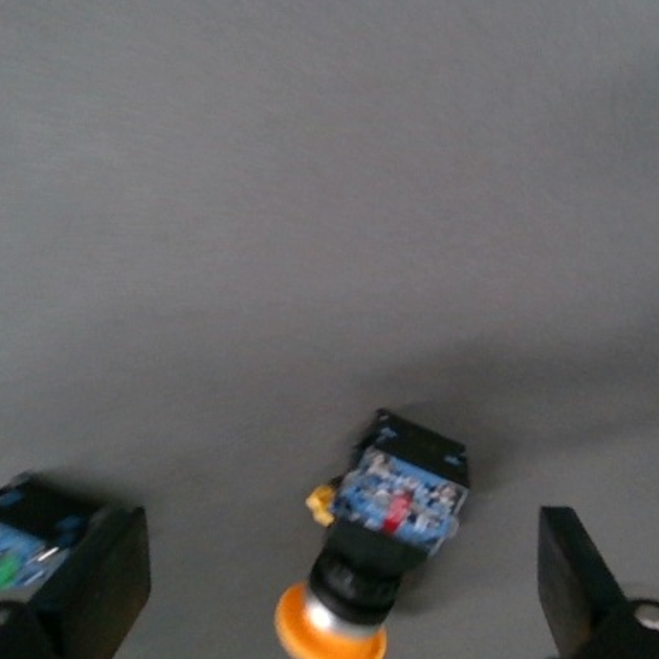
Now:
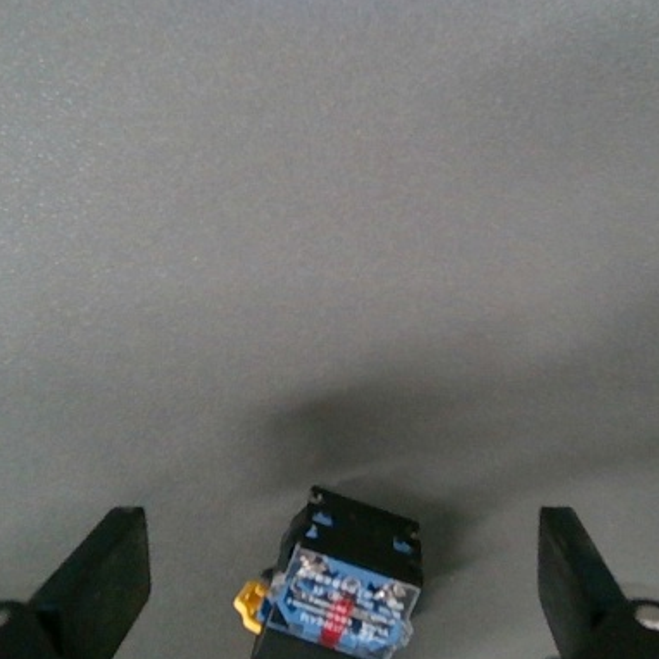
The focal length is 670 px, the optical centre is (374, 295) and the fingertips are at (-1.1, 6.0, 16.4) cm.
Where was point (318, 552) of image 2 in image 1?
[386, 453]
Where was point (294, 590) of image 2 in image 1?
[364, 485]
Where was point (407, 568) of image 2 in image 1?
[458, 474]
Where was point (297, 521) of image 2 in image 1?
[367, 433]
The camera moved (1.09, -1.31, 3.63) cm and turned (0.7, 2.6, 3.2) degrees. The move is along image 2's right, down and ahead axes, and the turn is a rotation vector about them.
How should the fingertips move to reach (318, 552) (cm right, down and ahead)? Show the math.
Match in image 1: (386, 453)
Lens distortion: small
Corrected for the turn = (386, 453) rotated by (-0.7, -2.6, -3.2) degrees = (365, 462)
Parallax in y = 462 - 552 = -90 px
Pixels from centre = 462 - 295 = 167 px
Depth = (focal length * move down - pixels from centre * move ahead) / parallax = (670 * (-1.31) - 167 * 3.63) / (-90) = (-877.7 - 606.21) / (-90) = -1483.91 / (-90) = 16.5 cm
Right of the camera = (x - centre x) * depth / focal length = (318 - 374) * 16.5 / 670 = -1.4 cm
Down from the camera = (y - centre y) * depth / focal length = (552 - 295) * 16.5 / 670 = 6.3 cm
From the fingertips = (right, down, depth) - fingertips = (-1.4, 6.3, 16.5) - (-1.1, 6.0, 16.4) = (-0.3, 0.3, 0.1) cm
Is that point where the fingertips would close? yes
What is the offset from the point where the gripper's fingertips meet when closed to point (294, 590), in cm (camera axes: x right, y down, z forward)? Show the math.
Match in image 1: (364, 485)
Lens distortion: small
Corrected for the turn = (364, 485) rotated by (-0.7, -2.6, -3.2) degrees = (344, 495)
Parallax in y = 495 - 590 = -95 px
Pixels from centre = 495 - 295 = 200 px
Depth = (focal length * move down - pixels from centre * move ahead) / parallax = (670 * (-1.31) - 200 * 3.63) / (-95) = (-877.7 - 726) / (-95) = -1603.7 / (-95) = 16.9 cm
Right of the camera = (x - centre x) * depth / focal length = (294 - 374) * 16.9 / 670 = -2.0 cm
Down from the camera = (y - centre y) * depth / focal length = (590 - 295) * 16.9 / 670 = 7.4 cm
From the fingertips = (right, down, depth) - fingertips = (-2.0, 7.4, 16.9) - (-1.1, 6.0, 16.4) = (-0.9, 1.4, 0.5) cm
Is that point where the fingertips would close? maybe
